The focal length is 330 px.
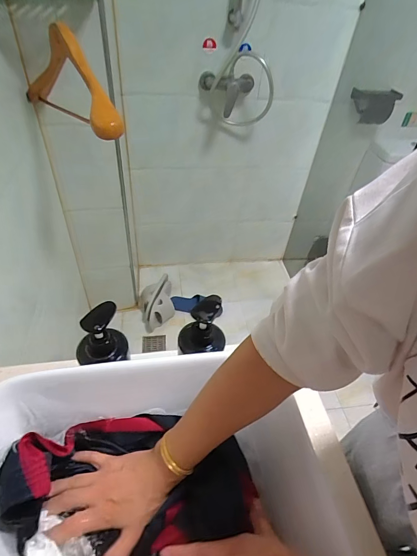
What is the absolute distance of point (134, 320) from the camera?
1.596 m

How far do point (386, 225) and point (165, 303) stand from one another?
1412 millimetres

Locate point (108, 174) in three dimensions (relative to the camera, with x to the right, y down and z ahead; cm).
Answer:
(-36.7, -37.9, 120.0)

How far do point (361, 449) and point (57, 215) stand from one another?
42.79 inches

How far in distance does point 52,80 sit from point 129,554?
914mm

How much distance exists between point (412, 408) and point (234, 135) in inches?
54.25

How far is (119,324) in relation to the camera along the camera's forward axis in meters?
1.556

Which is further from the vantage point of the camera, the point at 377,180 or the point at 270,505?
the point at 270,505

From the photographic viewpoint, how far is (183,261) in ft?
6.088

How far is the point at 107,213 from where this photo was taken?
1.222 metres

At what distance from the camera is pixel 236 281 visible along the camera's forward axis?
1.889 m

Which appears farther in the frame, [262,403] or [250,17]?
[250,17]

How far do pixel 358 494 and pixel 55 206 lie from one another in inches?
43.99

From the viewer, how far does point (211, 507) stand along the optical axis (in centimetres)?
36.4

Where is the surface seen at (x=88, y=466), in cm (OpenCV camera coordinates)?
(-14.9, 23.4, 40.5)

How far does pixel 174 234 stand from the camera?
5.766 feet

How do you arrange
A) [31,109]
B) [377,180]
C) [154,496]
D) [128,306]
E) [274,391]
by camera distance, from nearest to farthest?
[377,180], [274,391], [154,496], [31,109], [128,306]

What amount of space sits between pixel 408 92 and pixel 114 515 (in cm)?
183.0

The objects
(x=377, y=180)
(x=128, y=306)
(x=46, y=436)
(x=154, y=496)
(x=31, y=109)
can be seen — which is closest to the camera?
(x=377, y=180)

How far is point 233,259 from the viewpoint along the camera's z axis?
1935 mm

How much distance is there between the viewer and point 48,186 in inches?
41.76

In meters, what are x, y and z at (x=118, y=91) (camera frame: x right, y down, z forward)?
(-0.293, -0.607, 1.065)

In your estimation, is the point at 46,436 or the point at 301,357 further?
the point at 46,436
